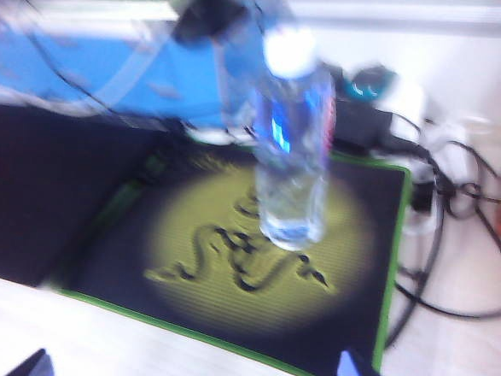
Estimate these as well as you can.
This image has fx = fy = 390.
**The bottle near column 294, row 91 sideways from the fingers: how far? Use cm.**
right by 4.7

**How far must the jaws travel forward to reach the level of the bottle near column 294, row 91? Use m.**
0.199

